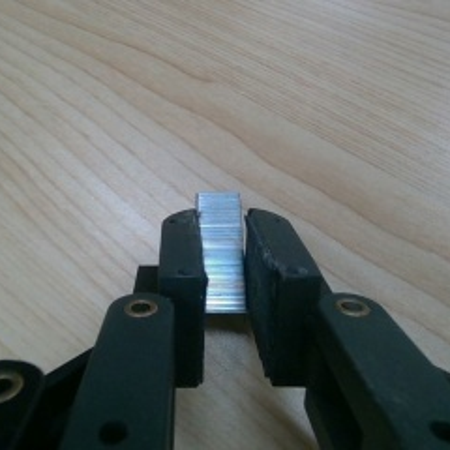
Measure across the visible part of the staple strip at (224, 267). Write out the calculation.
True size ~ 3.0 cm
Edge pixels: (218, 192), (229, 314)
Size in pixels = sqrt((229 - 218)**2 + (314 - 192)**2) = 122 px
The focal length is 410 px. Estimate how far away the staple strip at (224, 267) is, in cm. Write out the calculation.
Distance from the camera = focal length * true size / size in pixels = 410 * 3.0 / 122 = 10.1 cm
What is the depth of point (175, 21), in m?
0.17
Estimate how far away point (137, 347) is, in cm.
6.1
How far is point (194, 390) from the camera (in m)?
0.10
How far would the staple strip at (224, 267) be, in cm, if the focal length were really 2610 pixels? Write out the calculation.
Distance from the camera = focal length * true size / size in pixels = 2610 * 3.0 / 122 = 64.2 cm
